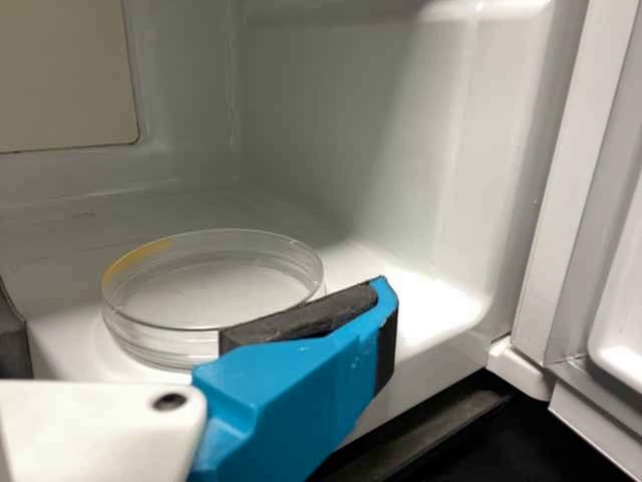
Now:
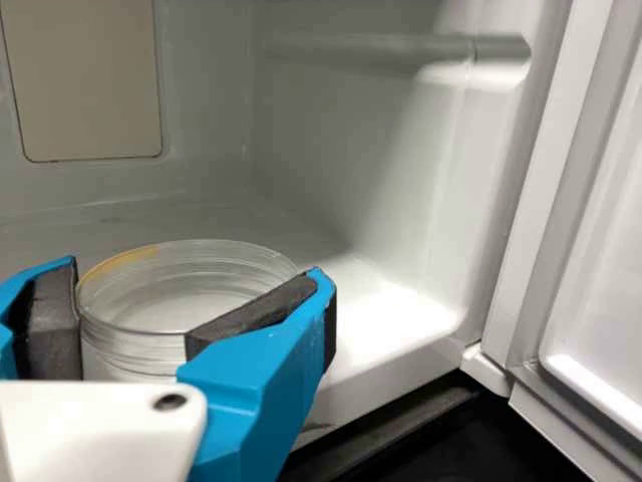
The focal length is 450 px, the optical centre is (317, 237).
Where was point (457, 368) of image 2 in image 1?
[483, 367]
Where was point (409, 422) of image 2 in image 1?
[428, 435]
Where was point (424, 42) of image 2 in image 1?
out of view
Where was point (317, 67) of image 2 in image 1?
[303, 27]
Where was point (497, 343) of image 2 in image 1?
[531, 336]
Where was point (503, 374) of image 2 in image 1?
[540, 372]
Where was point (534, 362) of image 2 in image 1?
[581, 356]
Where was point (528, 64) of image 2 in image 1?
out of view
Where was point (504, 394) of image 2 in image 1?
[542, 397]
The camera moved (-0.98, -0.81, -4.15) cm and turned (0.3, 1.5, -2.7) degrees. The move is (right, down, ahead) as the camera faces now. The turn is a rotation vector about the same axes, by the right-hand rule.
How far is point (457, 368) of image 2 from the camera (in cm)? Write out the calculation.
In image 1: (483, 367)
Lens distortion: small
Corrected for the turn = (483, 367) rotated by (-0.3, -1.5, 2.7) degrees = (464, 376)
Disparity in y = 376 − 368 = 8 px, too small to triangulate
Depth by eye ≈ 26.8 cm
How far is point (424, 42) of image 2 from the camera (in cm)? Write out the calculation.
In image 1: out of view, so can't triangulate
Depth by eye ≈ 23.7 cm
